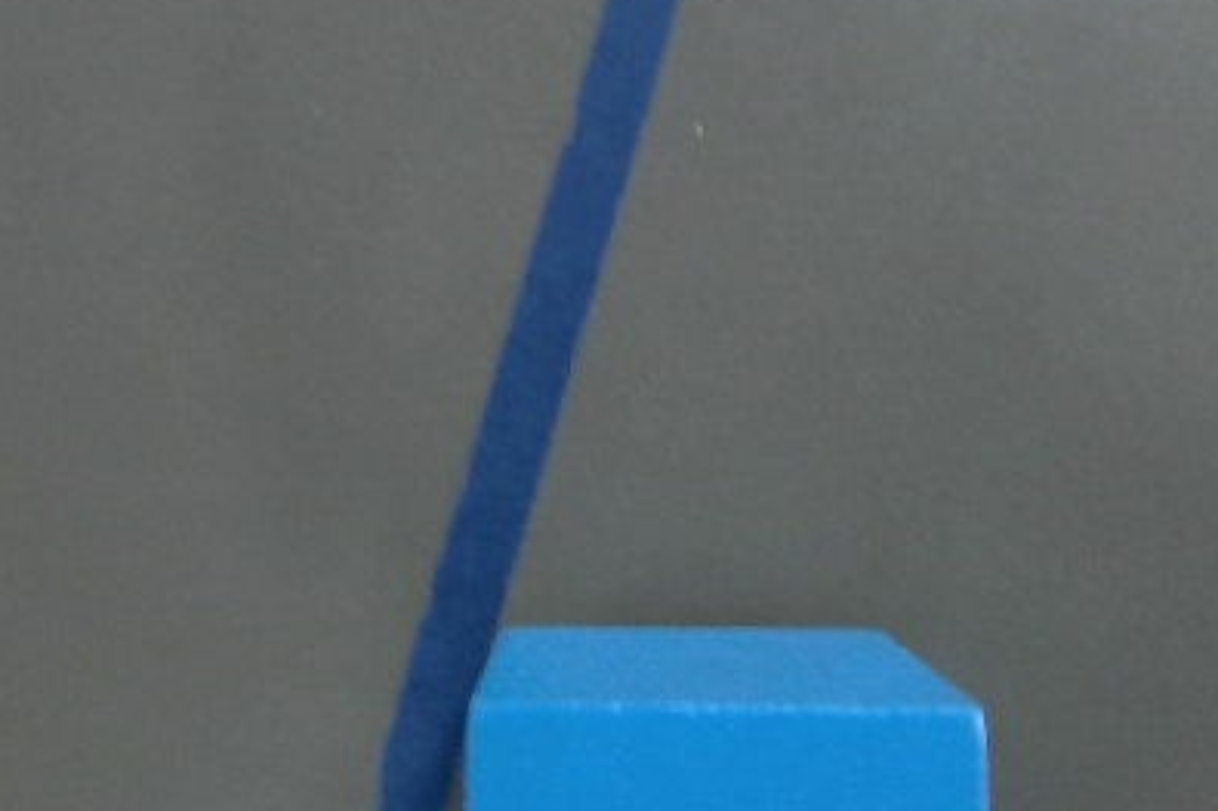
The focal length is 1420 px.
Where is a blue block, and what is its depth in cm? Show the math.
Pixel: (692, 797)
Endpoints: (470, 797), (985, 797)
Size in the image = 985 − 470 = 515 px
True size ≈ 5.0 cm
Distance from the camera = focal length × true size / size in the image = 1420 × 5.0 / 515 = 13.8 cm
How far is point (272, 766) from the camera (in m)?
0.189
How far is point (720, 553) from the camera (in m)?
0.193
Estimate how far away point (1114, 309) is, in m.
0.196
